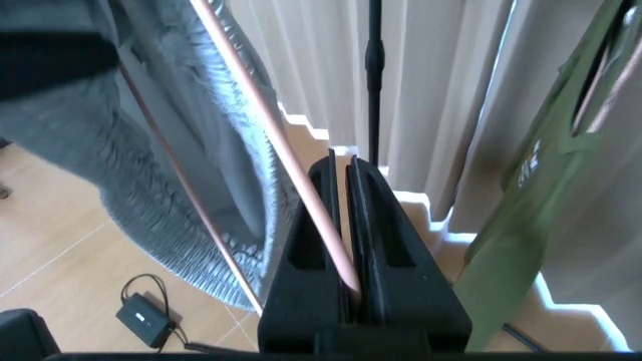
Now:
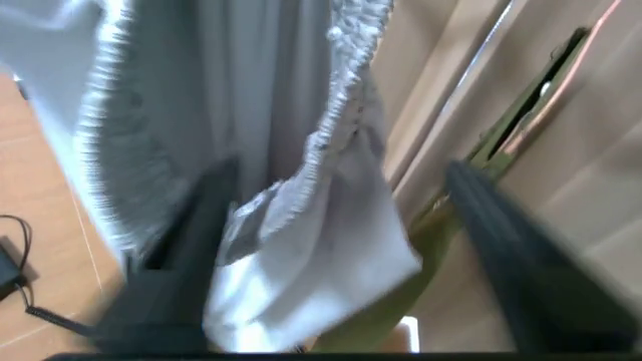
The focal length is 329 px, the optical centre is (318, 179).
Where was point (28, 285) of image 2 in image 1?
[178, 326]
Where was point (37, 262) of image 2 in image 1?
[177, 306]
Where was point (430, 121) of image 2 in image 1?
[487, 70]
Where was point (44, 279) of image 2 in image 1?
[187, 319]
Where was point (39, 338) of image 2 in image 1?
out of view
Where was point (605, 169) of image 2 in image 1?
out of view
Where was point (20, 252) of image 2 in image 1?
[162, 301]
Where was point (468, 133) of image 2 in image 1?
[537, 71]
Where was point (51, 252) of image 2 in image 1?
[183, 295]
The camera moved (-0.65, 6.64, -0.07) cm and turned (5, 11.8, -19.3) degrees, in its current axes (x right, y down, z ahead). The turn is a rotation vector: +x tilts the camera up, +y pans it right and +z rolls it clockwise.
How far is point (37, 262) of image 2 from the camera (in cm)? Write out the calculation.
In image 1: (177, 306)
Lens distortion: small
Without the rotation = (177, 306) rotated by (-5, -11.8, 19.3) degrees = (34, 283)
Disparity in y = 283 - 262 = 21 px
Pixels from centre = 283 - 179 = 104 px
Depth = (focal length × move down - pixels from centre × move ahead) / disparity = (329 × 6.64 - 104 × (-0.07)) / 21 = (2184.56 - (-7.28)) / 21 = 2191.84 / 21 = 104.4 cm
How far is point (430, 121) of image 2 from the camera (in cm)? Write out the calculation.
In image 1: (487, 70)
Lens distortion: small
Without the rotation = (487, 70) rotated by (-5, -11.8, 19.3) degrees = (426, 153)
Disparity in y = 153 - 121 = 32 px
Pixels from centre = 153 - 179 = -26 px
Depth = (focal length × move down - pixels from centre × move ahead) / disparity = (329 × 6.64 - (-26) × (-0.07)) / 32 = (2184.56 - 1.82) / 32 = 2182.74 / 32 = 68.2 cm
